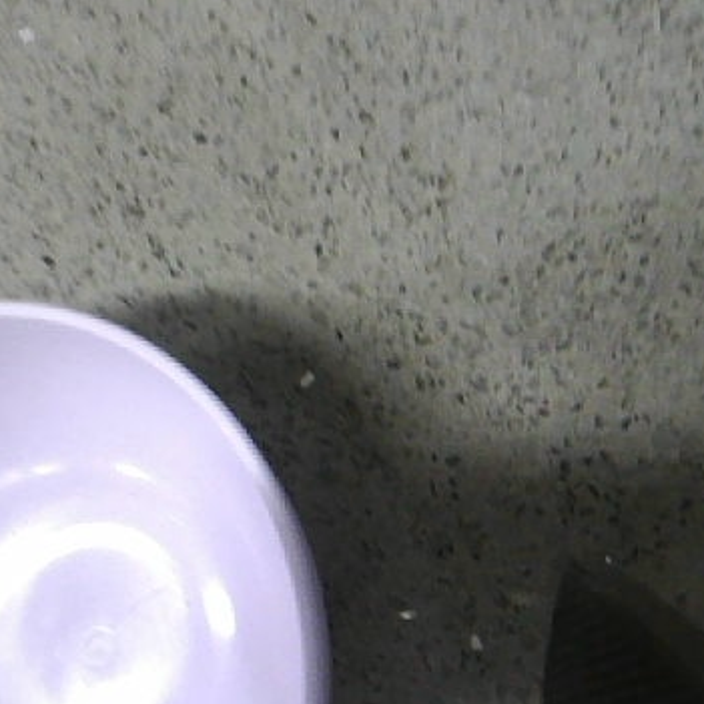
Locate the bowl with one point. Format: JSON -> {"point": [15, 596]}
